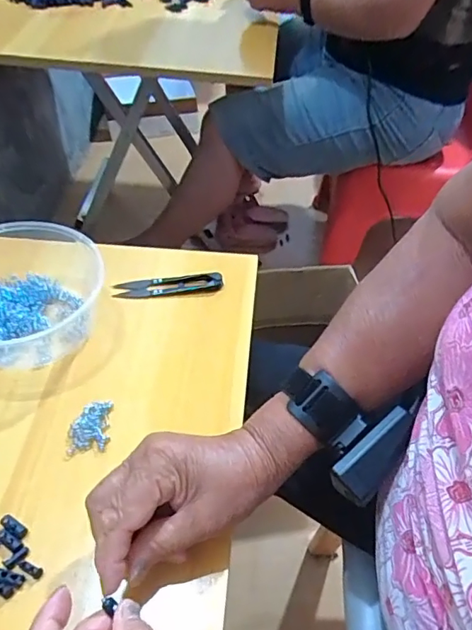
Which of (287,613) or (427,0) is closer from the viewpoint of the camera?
(287,613)

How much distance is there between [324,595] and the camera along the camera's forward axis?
0.736 m

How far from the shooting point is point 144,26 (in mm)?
1020

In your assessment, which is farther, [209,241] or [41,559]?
[209,241]

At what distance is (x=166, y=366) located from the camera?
17.35 inches

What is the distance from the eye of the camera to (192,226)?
123.4 cm

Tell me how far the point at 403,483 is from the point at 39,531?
0.819 feet

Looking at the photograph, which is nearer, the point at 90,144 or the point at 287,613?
the point at 287,613

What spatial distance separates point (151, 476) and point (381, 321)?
0.176 metres

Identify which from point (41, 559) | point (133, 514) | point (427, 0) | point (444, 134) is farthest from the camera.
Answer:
point (444, 134)

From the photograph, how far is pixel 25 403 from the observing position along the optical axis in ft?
1.341

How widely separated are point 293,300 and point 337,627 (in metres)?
0.574

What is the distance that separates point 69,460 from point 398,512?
0.242 m

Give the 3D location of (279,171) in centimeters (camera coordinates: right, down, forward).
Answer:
(9.5, -28.3, 109.4)

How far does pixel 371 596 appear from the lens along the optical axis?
399mm

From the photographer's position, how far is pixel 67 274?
1.694ft

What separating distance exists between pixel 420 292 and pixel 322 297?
25.10 inches

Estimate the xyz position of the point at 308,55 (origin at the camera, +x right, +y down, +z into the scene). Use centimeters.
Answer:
(16.3, -54.4, 118.3)

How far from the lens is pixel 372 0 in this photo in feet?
2.812

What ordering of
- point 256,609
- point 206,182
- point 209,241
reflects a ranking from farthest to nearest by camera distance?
1. point 209,241
2. point 206,182
3. point 256,609

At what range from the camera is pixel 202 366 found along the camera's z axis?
44.1 cm

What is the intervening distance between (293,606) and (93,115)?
1.457m

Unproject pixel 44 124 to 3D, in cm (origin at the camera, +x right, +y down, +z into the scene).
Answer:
(-47.8, -46.2, 141.6)
